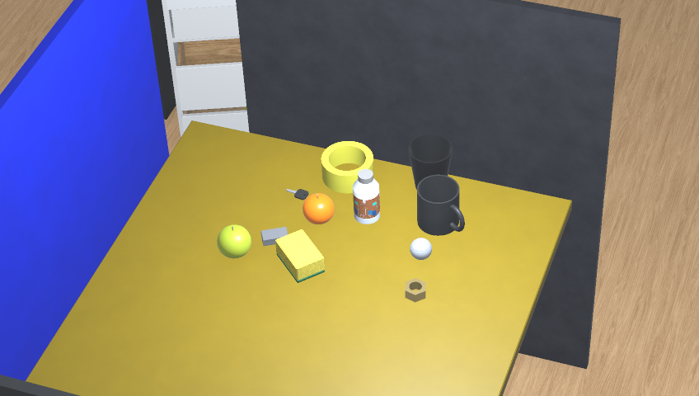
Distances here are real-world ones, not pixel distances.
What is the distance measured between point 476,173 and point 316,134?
390 millimetres

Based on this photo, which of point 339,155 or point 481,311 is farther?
point 339,155

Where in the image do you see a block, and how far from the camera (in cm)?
(273,235), 327.2 cm

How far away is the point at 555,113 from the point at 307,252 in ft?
2.343

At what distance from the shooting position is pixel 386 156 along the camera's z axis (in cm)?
385.6

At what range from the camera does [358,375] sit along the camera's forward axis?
3026 mm

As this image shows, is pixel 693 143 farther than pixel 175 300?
Yes

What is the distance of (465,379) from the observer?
3011mm

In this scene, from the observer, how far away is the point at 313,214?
3.278 m

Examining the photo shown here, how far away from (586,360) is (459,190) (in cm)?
100.8

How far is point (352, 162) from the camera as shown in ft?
11.294

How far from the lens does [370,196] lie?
128.42 inches

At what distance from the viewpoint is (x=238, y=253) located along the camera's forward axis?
10.575 ft

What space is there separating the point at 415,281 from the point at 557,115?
0.637 metres

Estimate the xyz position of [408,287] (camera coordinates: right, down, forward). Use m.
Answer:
(0.111, 0.169, 3.153)

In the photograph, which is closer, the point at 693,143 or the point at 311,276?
the point at 311,276

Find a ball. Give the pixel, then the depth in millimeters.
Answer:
(420, 248), 3204 millimeters

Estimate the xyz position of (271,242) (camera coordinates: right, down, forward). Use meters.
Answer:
(-0.153, 0.088, 3.273)

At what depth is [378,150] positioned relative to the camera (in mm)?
3852
